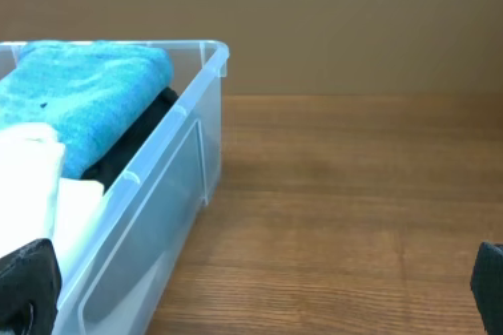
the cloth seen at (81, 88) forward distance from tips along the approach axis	28.0 cm
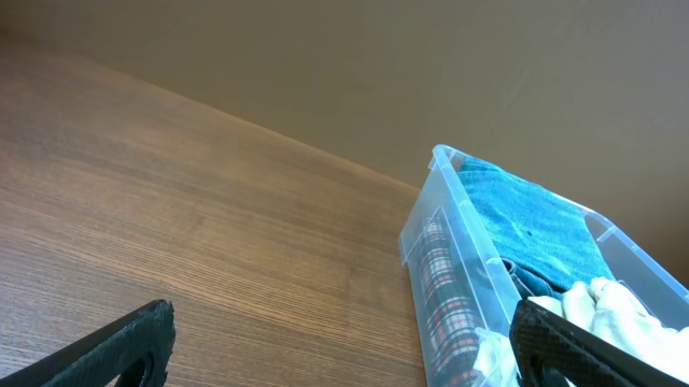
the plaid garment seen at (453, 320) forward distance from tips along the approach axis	14.6 cm
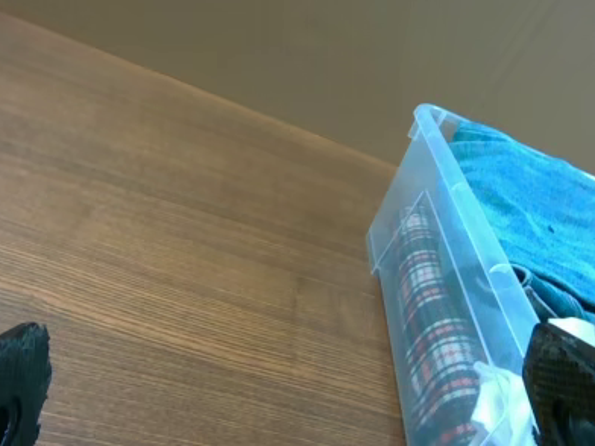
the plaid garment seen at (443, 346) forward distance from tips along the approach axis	14.8 cm
